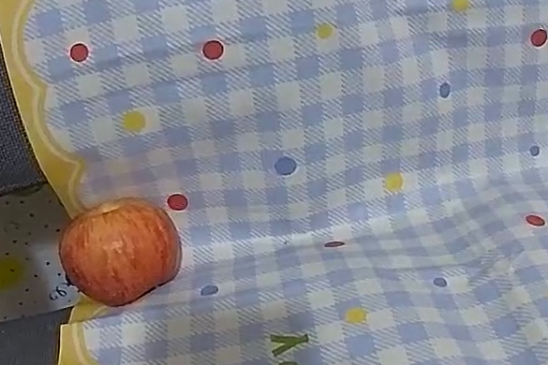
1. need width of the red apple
80 millimeters
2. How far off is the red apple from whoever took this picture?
367 millimeters
